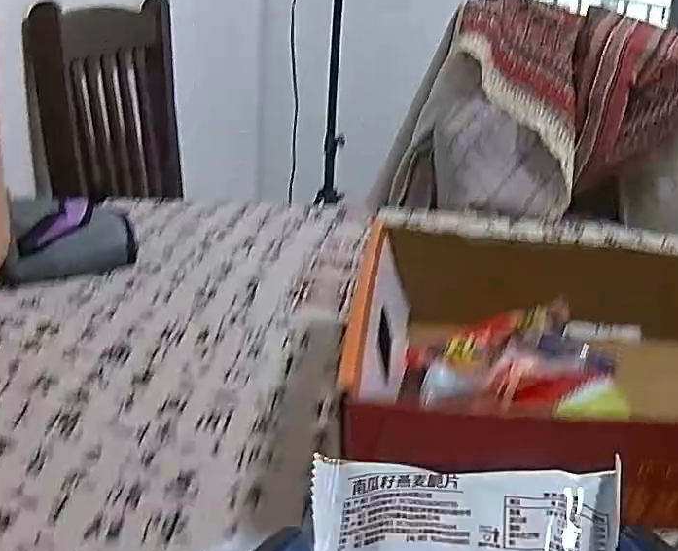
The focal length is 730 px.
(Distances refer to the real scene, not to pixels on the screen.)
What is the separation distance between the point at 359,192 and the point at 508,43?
756mm

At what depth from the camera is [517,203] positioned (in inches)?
44.29

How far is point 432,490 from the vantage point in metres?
0.143

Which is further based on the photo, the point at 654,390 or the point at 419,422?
the point at 654,390

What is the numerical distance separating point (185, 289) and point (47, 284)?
0.120 metres

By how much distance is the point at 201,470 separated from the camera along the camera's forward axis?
1.107 feet

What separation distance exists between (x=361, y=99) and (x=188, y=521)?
161.3cm

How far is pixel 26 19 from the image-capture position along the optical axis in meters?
0.811

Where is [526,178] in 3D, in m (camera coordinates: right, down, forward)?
(0.295, -0.158, 1.131)

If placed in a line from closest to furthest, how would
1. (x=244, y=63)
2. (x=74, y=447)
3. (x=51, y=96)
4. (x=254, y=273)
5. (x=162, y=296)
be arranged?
1. (x=74, y=447)
2. (x=162, y=296)
3. (x=254, y=273)
4. (x=51, y=96)
5. (x=244, y=63)

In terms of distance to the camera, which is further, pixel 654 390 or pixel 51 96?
pixel 51 96

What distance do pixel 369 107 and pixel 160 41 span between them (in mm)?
770

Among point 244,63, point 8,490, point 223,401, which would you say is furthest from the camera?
point 244,63

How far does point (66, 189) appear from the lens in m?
0.904

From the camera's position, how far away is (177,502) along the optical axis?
0.315m

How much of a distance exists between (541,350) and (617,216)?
3.586ft

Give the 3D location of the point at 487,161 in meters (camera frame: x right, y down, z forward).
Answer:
(0.238, -0.189, 1.162)

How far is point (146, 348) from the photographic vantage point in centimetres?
45.7

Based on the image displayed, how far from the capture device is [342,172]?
187.0 centimetres

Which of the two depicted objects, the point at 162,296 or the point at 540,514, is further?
the point at 162,296

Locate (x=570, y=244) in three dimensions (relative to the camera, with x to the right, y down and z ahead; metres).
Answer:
(0.151, -0.022, 0.464)

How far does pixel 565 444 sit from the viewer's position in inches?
10.40

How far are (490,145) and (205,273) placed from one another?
2.349 ft
